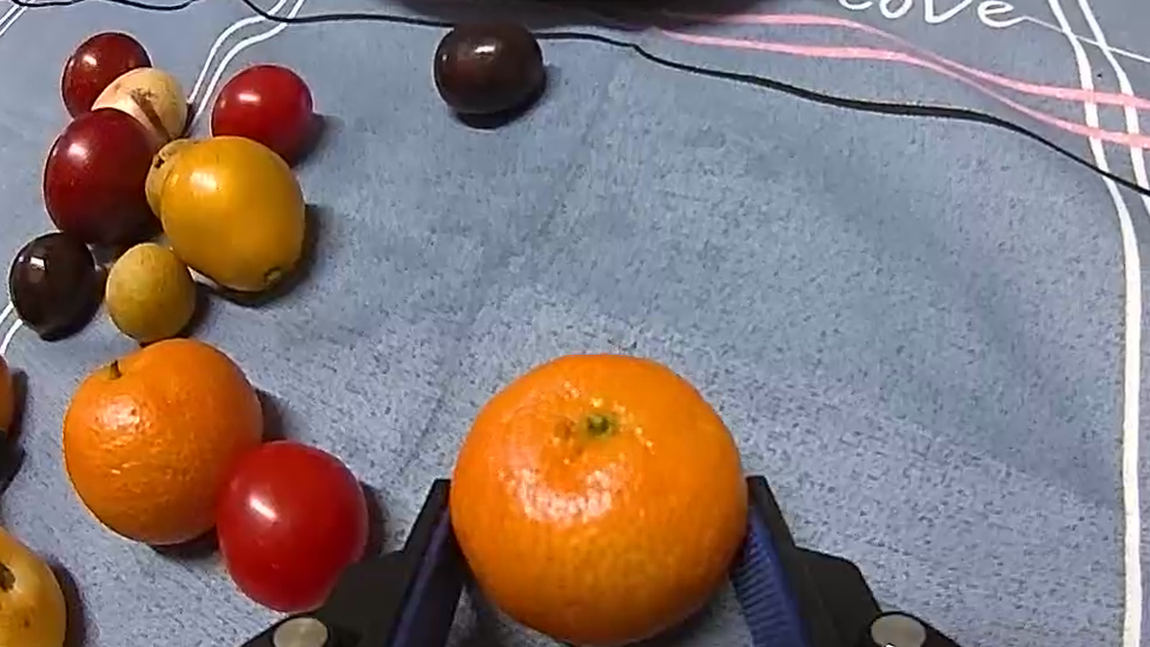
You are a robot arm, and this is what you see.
Which side should I shove the red tomato at <290, 522> from, left or right, so it slides out of the frame across the more distant side edge? -> left
Sliding the red tomato at <290, 522> straight sideways in the image until it meets the dimpled mandarin at <596, 496>, which direction would it travel: right or left? -> right
With equal real widths, which would appear narrower in the image: the single dark plum at <490, 72> or the red tomato at <290, 522>? -> the single dark plum
After a quarter turn clockwise of the image, which of the single dark plum at <490, 72> or the red tomato at <290, 522> lies closer to the left edge? -> the red tomato
